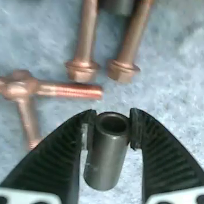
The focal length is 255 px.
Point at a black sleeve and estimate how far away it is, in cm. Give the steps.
Location: (105, 159)
Edges: (87, 148), (125, 154)
Span in pixels = sqrt((125 - 87)^2 + (154 - 148)^2) = 38 px
Actual span ≈ 1.8 cm
Distance from the camera = focal length * actual span / span in pixels = 255 * 1.8 / 38 = 12.1 cm
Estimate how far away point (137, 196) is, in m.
0.19
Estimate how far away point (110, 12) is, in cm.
13.3
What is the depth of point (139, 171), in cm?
18.2
